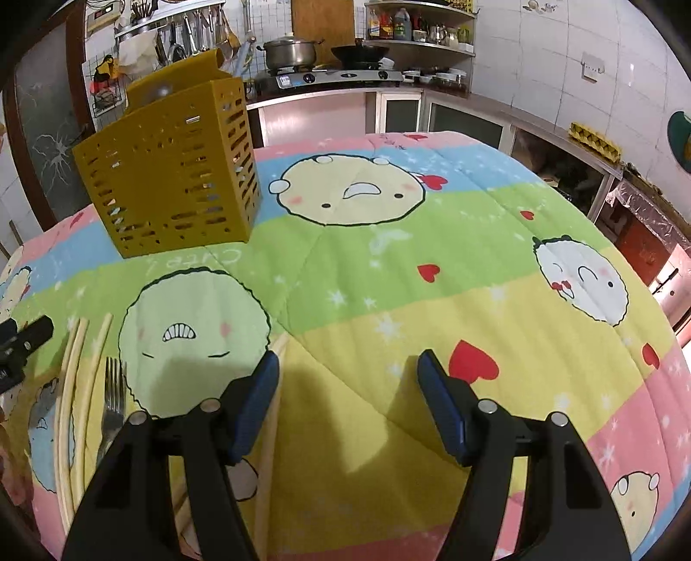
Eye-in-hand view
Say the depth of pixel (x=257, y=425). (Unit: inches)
Roughly 3.2 in from the viewpoint.
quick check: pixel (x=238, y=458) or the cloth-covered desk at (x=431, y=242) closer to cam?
Pixel (x=238, y=458), it seems.
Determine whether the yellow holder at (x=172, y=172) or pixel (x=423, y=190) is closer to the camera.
It looks like the yellow holder at (x=172, y=172) is nearer.
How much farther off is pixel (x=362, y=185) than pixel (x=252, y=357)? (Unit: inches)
About 4.2 in.
